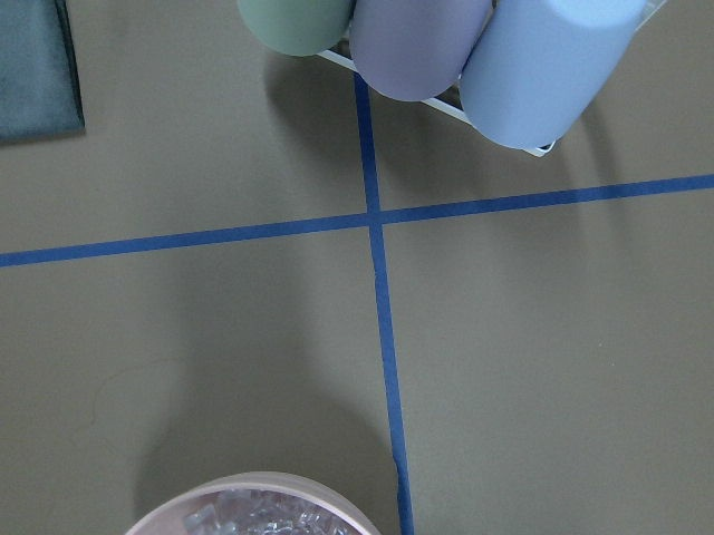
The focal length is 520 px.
In this image, the depth of pixel x=56, y=399 is roughly 39.6 cm.
In this image, the depth of pixel x=457, y=401 is roughly 38.5 cm.
In this image, the depth of pixel x=643, y=69 is roughly 38.6 cm.
